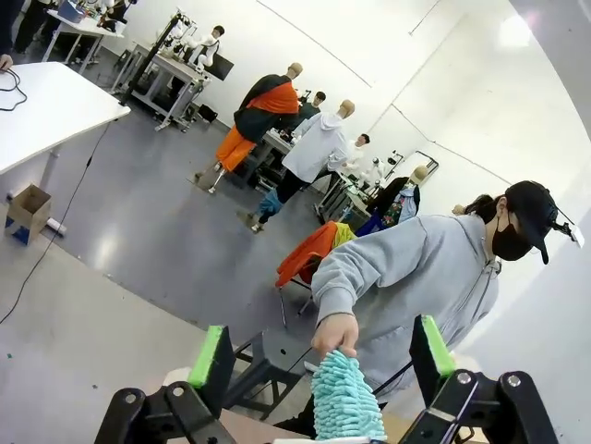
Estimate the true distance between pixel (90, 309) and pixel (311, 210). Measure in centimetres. ~407 centimetres
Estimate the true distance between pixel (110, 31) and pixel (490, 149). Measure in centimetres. ~526 centimetres
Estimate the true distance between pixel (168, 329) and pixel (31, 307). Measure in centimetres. ~77 centimetres
